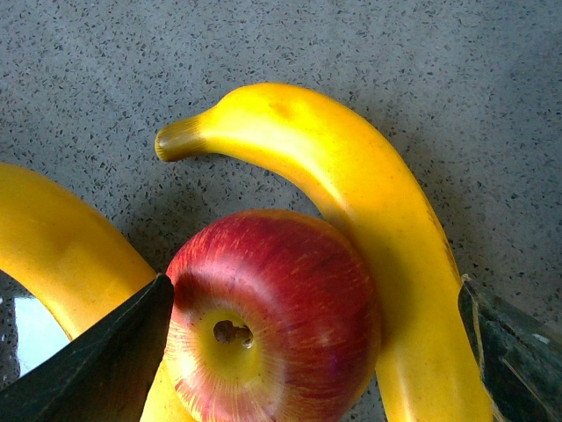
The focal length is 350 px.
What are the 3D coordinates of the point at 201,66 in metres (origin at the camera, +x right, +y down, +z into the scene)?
(-0.045, -0.086, 0.201)

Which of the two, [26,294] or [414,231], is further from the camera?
[26,294]

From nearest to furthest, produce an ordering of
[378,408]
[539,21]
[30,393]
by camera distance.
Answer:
[30,393] → [378,408] → [539,21]

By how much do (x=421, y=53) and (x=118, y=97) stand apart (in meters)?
0.172

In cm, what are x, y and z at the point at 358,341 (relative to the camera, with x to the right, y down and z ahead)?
(2.0, 3.3, 9.1)

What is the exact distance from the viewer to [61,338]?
0.542ft

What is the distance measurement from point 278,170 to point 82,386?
0.113m

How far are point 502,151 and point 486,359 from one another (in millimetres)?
127

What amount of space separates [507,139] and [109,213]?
207 millimetres

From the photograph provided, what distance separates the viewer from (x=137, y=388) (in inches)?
3.21

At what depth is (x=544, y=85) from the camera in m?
0.182

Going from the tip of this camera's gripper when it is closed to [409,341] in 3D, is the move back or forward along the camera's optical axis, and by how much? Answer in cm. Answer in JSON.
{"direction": "forward", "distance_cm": 2.0}

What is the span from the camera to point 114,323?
0.077m

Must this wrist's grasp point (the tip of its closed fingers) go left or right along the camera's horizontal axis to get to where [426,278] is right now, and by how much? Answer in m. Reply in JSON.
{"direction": "right", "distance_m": 0.043}

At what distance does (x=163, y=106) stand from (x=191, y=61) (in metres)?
0.033

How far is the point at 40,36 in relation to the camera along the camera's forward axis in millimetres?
214

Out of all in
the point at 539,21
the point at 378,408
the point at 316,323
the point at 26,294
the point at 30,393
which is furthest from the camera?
the point at 539,21

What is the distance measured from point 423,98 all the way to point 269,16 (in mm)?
102

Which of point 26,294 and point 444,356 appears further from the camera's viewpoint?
point 26,294

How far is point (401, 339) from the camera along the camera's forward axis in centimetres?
12.3

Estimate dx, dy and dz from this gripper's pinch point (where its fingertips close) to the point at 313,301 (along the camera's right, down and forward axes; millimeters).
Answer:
(0, 1, -13)

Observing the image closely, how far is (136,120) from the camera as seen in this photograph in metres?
0.194

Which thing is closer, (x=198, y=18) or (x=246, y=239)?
(x=246, y=239)

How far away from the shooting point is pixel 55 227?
0.419 feet

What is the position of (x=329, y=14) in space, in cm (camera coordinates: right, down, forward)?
(2.9, -11.8, 20.4)

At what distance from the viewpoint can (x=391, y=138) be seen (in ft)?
0.592

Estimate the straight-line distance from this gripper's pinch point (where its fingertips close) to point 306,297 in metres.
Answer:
0.013
